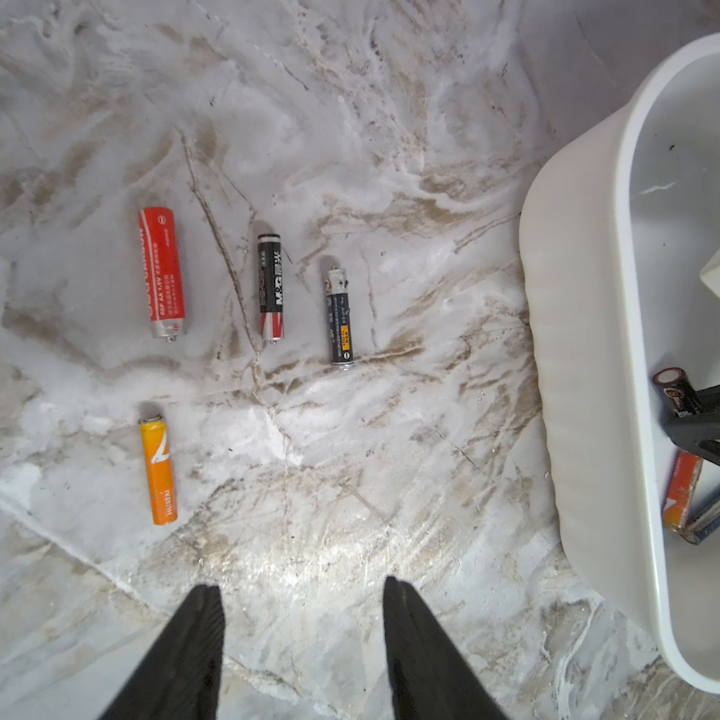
> Quick one: fingertip distance to the red battery at column 161, row 275 (centimeters)?
roughly 12.4 cm
> In this wrist-cam shot, is the orange-and-white battery at column 684, row 488 right of the fingers?
yes
> Quick one: lateral offset from the jaws to the blue battery at column 718, row 513 (centimeters)?
right: 24.4 cm
> what's the forward distance to the orange-and-white battery at column 684, row 488 from the fingertips along the approach axis
(Unit: centimeters)
roughly 11.6 cm
> If the gripper moves 20 cm in the direction it points, is it still short of the blue battery at column 718, row 513, or not?
no
